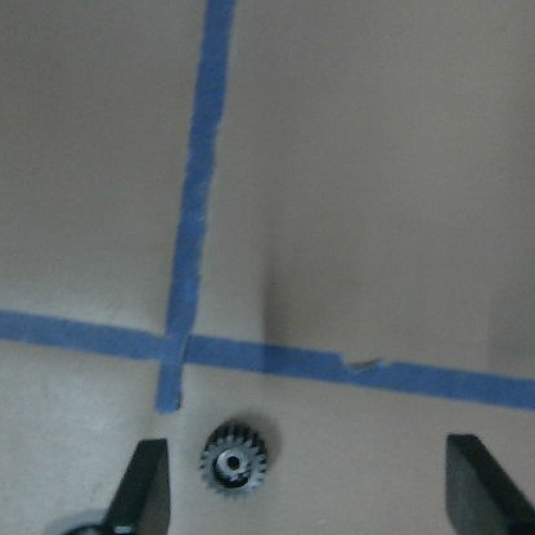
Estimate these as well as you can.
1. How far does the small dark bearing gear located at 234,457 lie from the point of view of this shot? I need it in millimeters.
Maybe 201 millimeters.
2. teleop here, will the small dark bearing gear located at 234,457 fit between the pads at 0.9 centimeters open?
Nope
